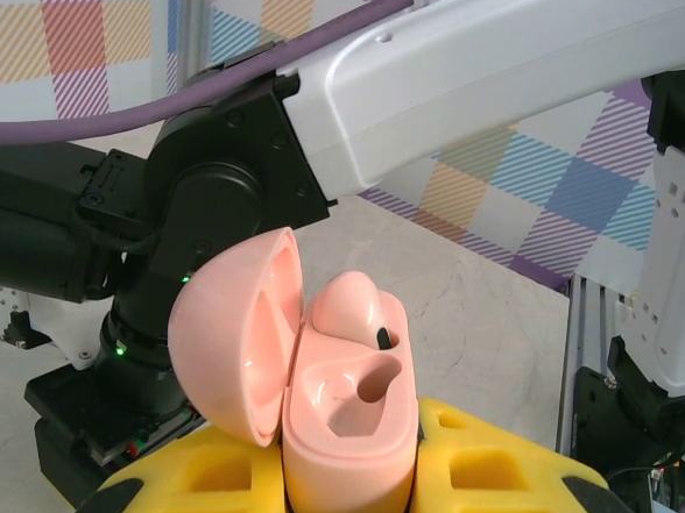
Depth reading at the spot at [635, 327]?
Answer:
348 mm
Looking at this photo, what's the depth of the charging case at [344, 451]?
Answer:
59 mm
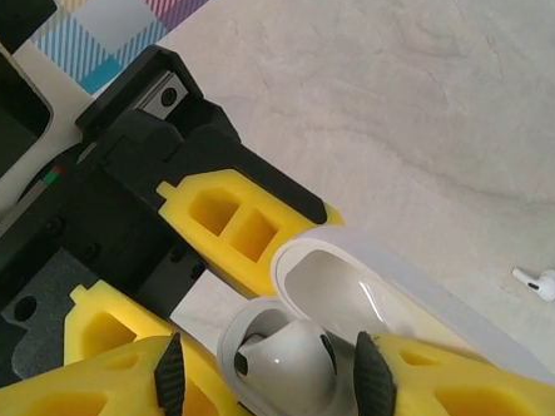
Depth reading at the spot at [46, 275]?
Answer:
114 mm
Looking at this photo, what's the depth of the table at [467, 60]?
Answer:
470 mm
